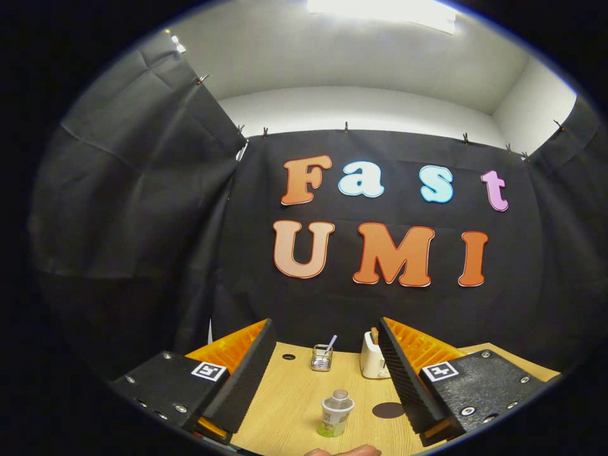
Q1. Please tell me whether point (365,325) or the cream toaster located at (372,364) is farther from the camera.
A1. point (365,325)

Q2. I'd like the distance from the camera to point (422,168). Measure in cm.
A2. 89

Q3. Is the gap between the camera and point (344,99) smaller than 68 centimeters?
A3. No

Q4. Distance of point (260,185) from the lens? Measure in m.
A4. 1.07

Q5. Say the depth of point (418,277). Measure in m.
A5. 0.73

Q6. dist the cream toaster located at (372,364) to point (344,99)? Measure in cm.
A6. 229

